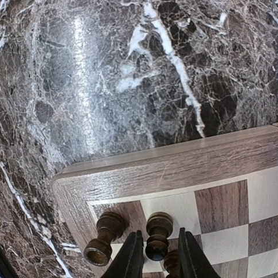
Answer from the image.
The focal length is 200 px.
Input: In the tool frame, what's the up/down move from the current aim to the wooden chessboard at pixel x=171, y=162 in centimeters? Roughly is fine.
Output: Up 3 cm
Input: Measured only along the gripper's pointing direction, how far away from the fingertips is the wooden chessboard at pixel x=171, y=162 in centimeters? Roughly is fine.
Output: 2 cm
